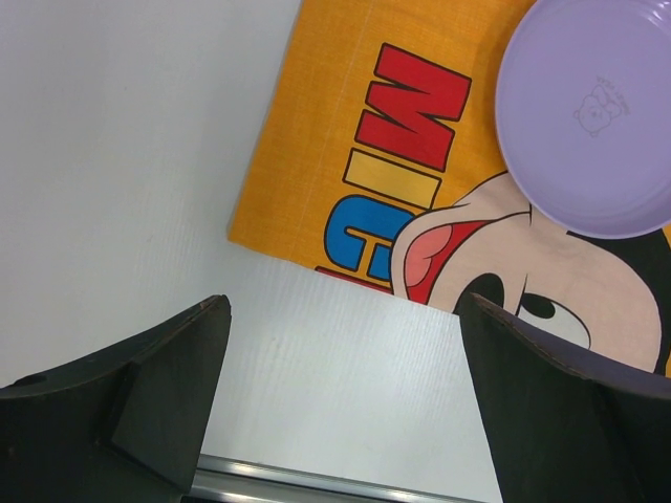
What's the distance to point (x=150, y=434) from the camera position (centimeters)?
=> 9.0
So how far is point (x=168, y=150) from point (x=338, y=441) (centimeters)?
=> 26.6
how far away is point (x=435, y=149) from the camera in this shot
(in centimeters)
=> 31.6
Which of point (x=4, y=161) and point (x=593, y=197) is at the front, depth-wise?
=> point (x=4, y=161)
